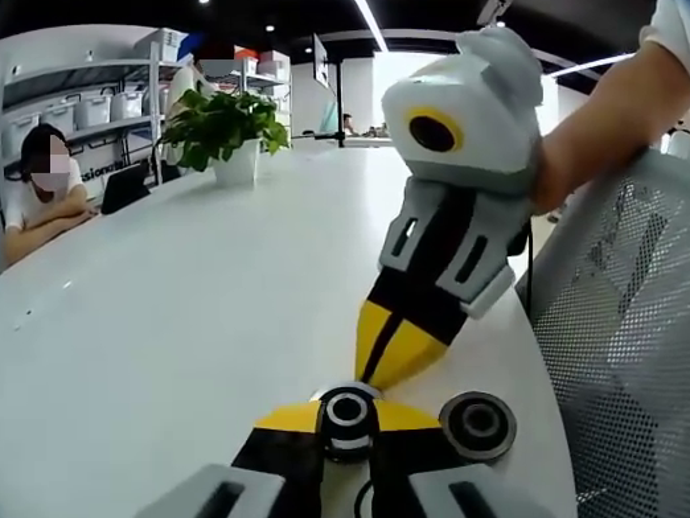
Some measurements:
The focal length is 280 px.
### I'd like to know which is nearer the camera: the point at [574, 214] or the metal wheel near [346, 412].
metal wheel near [346, 412]

### Kindly provide the distance between the metal wheel near [346, 412] and the point at [483, 183]. In cm, please. Just the number.
13.6

### Can you tell if the point at [362, 64] is closer to the camera than the point at [387, 257]? Return a boolean.
False

